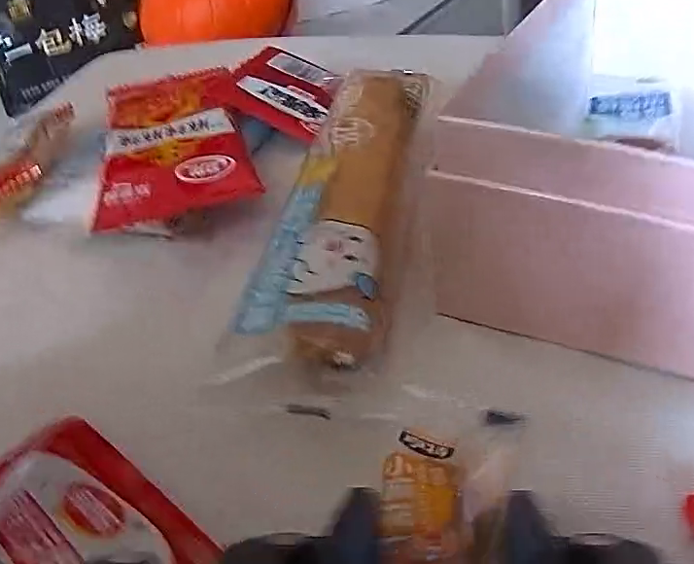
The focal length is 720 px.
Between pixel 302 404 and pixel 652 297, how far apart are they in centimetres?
10.0

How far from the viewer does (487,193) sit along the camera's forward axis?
18.6cm

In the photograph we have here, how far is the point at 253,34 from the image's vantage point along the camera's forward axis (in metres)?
0.632

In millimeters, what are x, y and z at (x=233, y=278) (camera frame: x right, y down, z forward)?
(-40, -1, 253)

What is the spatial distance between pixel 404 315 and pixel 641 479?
90mm

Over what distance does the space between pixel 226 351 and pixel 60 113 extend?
8.81 inches

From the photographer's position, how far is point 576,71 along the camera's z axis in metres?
0.299

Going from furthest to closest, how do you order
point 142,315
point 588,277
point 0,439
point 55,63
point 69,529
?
point 55,63 > point 142,315 > point 0,439 > point 588,277 > point 69,529

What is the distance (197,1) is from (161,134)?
37.5cm

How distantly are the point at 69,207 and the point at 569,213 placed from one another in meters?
0.204

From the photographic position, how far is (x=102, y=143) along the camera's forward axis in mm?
319

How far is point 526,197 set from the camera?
180 millimetres

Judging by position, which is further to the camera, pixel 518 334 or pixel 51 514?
pixel 518 334

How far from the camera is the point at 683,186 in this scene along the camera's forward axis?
6.19 inches

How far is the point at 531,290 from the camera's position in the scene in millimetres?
198

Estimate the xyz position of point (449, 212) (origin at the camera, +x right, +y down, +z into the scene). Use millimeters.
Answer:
(28, -19, 196)

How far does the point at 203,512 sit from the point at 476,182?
0.111m

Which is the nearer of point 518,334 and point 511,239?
point 511,239

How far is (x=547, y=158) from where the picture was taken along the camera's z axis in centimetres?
17.3

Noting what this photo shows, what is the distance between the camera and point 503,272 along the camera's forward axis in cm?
20.0

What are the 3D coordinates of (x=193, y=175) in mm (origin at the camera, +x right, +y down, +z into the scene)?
(-58, -40, 270)

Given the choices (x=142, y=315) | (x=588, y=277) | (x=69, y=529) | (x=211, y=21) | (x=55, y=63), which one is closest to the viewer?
(x=69, y=529)

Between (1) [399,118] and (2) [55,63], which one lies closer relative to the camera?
(1) [399,118]
